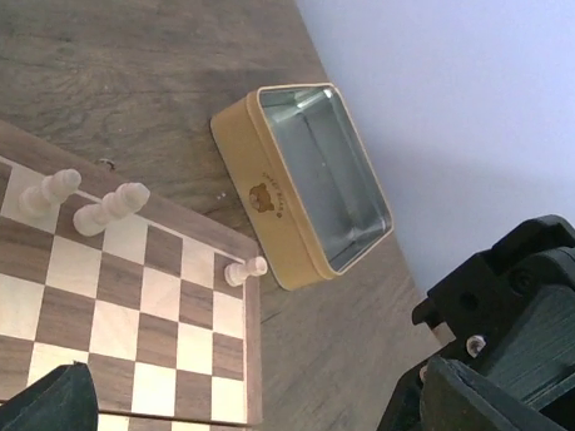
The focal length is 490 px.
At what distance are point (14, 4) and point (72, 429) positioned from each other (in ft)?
1.100

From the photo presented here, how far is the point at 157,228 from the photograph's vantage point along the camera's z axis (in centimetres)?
32.7

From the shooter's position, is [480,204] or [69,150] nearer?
[69,150]

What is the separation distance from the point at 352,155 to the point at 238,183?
185mm

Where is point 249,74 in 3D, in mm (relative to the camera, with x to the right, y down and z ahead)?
(-42, -156, 541)

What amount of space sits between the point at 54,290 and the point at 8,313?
0.027 metres

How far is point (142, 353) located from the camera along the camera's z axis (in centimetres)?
28.5

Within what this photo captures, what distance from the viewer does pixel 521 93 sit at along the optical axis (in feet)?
2.160

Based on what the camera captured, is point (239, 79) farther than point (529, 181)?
No

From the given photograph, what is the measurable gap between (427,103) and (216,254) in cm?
47.1

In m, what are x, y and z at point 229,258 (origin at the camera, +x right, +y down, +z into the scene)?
(-0.045, 0.033, 0.376)

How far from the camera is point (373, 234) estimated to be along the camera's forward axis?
0.579 meters

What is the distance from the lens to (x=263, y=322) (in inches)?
16.64

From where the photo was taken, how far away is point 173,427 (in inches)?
11.22

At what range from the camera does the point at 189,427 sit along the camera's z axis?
295mm

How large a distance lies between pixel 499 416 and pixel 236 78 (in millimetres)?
485

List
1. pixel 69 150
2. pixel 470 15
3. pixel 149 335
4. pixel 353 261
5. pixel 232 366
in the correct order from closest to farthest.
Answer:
pixel 149 335 → pixel 69 150 → pixel 232 366 → pixel 353 261 → pixel 470 15

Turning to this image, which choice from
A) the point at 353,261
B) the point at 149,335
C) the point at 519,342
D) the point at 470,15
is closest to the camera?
the point at 519,342

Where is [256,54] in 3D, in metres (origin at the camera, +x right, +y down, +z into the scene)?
(-0.037, -0.187, 0.567)

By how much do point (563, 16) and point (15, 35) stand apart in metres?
0.617

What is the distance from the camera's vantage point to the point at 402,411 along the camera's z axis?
14.2 cm

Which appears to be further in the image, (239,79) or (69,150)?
(239,79)

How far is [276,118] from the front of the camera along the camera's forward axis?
55.4 cm
